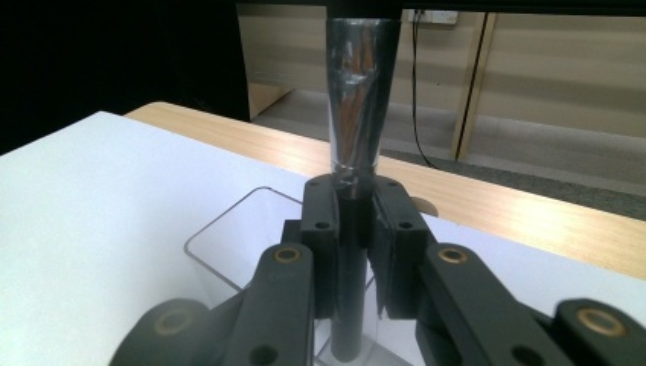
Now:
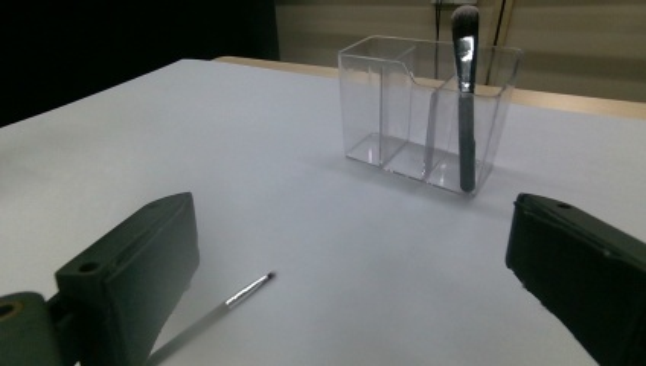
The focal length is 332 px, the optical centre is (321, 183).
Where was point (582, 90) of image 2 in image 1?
[565, 118]
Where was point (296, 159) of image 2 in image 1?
hidden
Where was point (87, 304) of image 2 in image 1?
on the gripper
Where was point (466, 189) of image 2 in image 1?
out of view
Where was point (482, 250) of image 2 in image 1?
out of view
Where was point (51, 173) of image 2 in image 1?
out of view
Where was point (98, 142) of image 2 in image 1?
out of view
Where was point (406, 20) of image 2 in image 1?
hidden
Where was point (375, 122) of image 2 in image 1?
hidden
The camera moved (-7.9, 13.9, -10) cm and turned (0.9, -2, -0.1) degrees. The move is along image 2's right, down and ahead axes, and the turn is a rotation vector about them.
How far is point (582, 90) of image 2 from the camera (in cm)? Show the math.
In image 1: (565, 118)
Lens distortion: small
With the camera's turn undone = (565, 118) rotated by (-0.9, 2, 0.1) degrees = (583, 122)
Shift in y = 122 − 90 = 32 px
Pixels from centre = 122 − 183 = -61 px
Depth = (focal length × move down − pixels from centre × move ahead) / shift = (332 × 13.9 − (-61) × (-10)) / 32 = (4614.8 − 610) / 32 = 4004.8 / 32 = 125.2 cm
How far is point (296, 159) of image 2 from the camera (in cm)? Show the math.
In image 1: hidden, so can't triangulate
Depth by eye ≈ 33.1 cm
